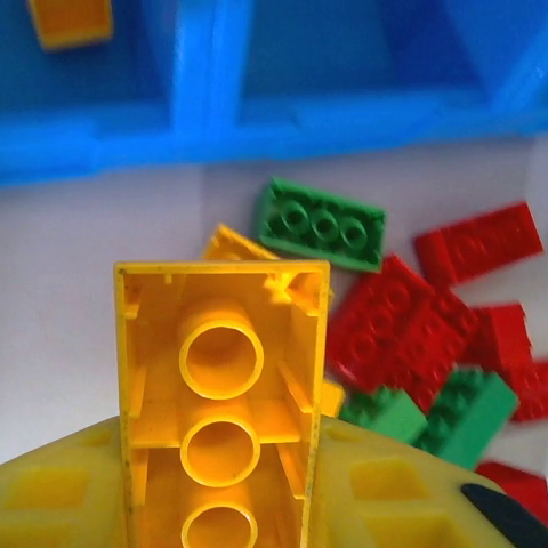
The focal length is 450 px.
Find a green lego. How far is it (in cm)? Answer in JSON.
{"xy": [304, 222], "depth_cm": 21.6}
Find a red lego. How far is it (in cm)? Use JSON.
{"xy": [470, 248], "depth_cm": 23.8}
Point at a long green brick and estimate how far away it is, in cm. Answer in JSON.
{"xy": [387, 411], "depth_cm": 20.3}
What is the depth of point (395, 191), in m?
0.26
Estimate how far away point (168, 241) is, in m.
0.22
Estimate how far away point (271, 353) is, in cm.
8.8
